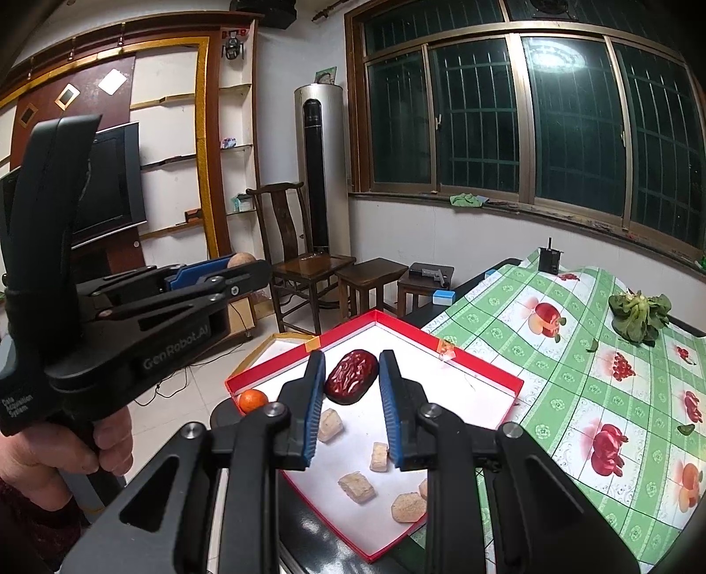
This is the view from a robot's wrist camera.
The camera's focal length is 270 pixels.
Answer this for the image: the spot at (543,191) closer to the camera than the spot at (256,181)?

Yes

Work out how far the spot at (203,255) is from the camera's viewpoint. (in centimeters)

Approximately 170.6 centimetres

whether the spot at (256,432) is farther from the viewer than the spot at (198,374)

No

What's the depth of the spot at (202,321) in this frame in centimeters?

Approximately 9.5 centimetres

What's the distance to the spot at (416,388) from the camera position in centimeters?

Approximately 9.3 centimetres

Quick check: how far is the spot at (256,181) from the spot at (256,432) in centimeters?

Approximately 187.3 centimetres

